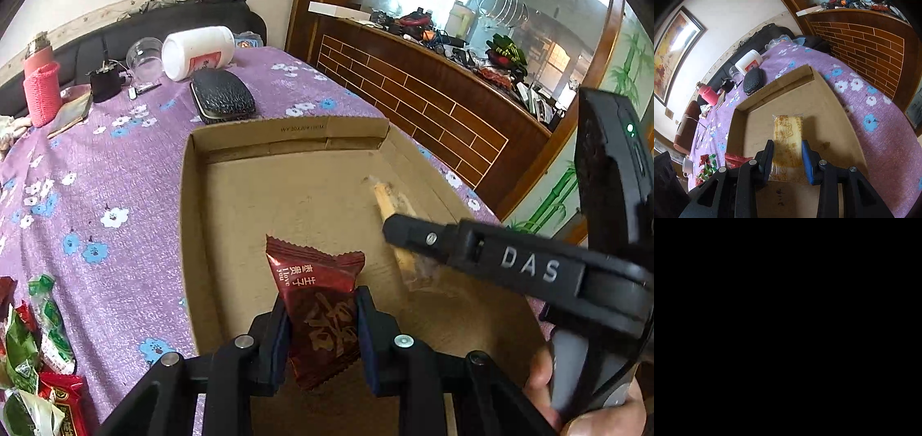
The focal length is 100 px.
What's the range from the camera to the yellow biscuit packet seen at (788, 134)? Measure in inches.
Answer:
4.8
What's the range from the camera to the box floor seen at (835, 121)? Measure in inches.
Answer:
5.5
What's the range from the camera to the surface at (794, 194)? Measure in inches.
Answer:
4.3
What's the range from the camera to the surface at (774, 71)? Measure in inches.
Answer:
11.8
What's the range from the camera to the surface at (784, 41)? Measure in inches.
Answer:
18.1
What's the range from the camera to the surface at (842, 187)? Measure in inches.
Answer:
3.5
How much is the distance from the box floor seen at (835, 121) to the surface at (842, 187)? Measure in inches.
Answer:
3.7
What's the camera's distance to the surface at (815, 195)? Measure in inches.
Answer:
3.8
